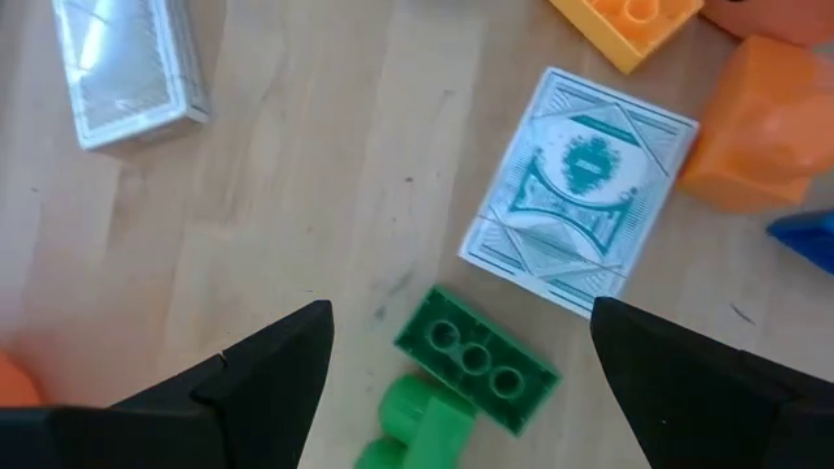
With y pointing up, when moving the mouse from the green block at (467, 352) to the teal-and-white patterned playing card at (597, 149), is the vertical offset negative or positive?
Positive.

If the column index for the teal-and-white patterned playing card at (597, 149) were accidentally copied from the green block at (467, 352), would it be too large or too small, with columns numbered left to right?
Too small.

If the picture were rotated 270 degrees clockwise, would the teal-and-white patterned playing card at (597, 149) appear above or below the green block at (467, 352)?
Above.

